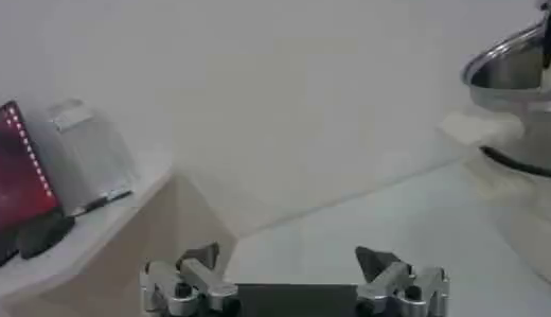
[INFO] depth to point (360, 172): 689 millimetres
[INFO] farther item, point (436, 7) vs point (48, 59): point (48, 59)
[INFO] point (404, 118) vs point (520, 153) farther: point (404, 118)
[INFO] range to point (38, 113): 732 millimetres
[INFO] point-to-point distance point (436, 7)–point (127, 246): 795 millimetres
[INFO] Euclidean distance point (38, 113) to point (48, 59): 120 millimetres
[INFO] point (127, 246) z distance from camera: 808 millimetres
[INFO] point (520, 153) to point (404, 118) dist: 356 millimetres
